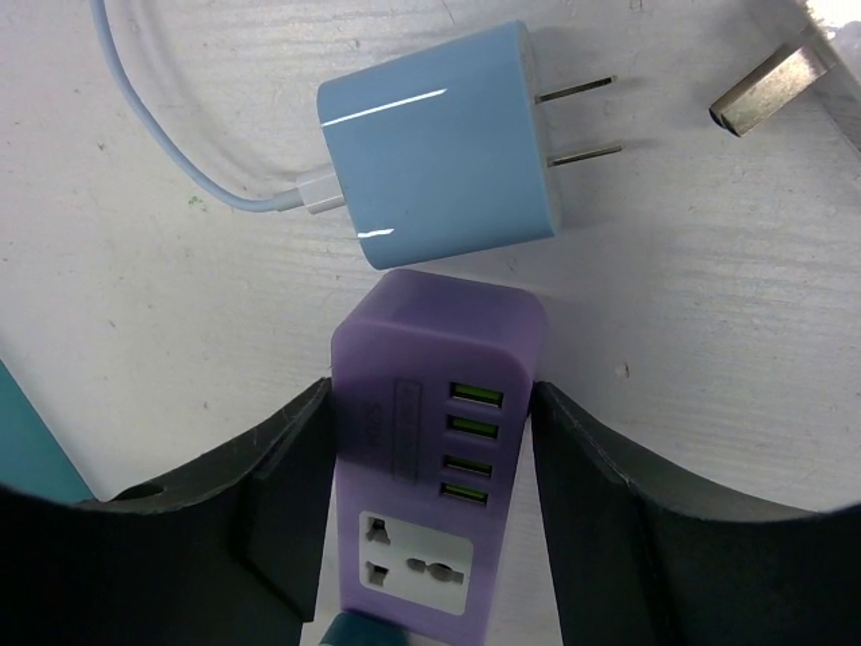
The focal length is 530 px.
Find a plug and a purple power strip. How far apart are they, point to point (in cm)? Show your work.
Plug: at (435, 131), depth ≈ 10.0 cm
Purple power strip: at (435, 355), depth ≈ 11.9 cm
Difference in the image plane ≈ 4.3 cm
Depth difference = 11.9 − 10.0 = 1.9 cm
Straight-line distance = √(difference in the image plane² + depth difference²) = √(4.3² + 1.9²) = 4.7 cm
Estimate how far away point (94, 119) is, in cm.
15.1
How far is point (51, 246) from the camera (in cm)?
17.8
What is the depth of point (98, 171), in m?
0.159
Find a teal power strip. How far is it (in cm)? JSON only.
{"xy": [36, 467], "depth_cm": 22.1}
